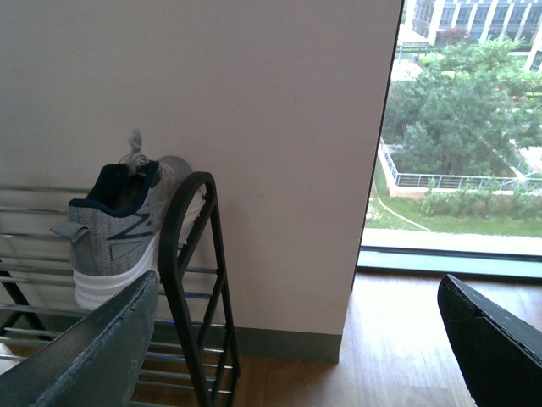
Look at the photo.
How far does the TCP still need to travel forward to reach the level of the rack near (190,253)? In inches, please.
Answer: Roughly 9.4 in.
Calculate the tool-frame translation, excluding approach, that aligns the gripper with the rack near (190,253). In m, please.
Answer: Left: 0.102 m and down: 0.174 m.
